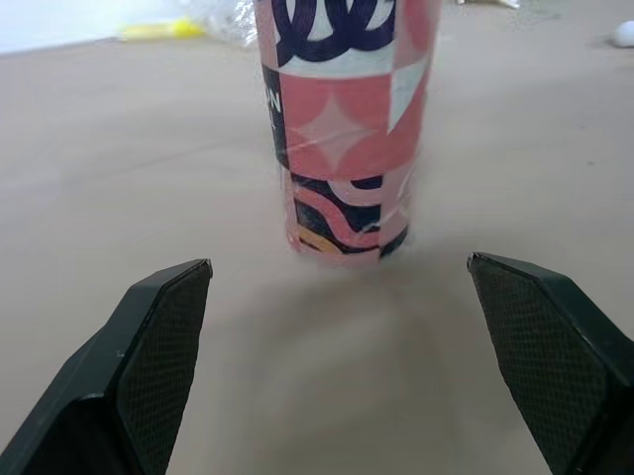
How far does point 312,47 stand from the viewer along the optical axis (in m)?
0.11

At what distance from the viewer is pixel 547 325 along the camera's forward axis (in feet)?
0.23

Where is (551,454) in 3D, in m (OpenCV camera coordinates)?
(0.043, 0.039, 0.069)

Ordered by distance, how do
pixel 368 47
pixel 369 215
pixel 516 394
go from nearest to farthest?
pixel 516 394, pixel 368 47, pixel 369 215

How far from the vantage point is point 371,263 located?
17.2 centimetres

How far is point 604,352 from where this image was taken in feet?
0.20

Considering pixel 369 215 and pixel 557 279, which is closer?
pixel 557 279

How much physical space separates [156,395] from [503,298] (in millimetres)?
75

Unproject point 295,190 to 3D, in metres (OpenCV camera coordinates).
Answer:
(-0.008, -0.018, 0.153)

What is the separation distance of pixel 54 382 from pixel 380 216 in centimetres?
11.9

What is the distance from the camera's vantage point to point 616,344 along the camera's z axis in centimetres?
6.1

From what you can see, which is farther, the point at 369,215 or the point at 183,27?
the point at 183,27

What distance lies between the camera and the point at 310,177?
14.4 centimetres

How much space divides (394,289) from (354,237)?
2.7 cm

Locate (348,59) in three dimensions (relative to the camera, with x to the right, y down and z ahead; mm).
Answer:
(9, -52, 113)

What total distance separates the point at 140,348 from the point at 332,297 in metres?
0.10

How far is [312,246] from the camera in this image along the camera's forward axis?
17.0cm

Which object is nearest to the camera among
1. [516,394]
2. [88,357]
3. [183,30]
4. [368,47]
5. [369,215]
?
[88,357]

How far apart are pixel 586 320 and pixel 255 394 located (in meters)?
0.09

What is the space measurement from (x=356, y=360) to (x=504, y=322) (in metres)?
0.06

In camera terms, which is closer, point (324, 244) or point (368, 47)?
point (368, 47)

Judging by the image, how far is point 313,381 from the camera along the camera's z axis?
0.412 feet

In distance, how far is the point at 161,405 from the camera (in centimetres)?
6.9
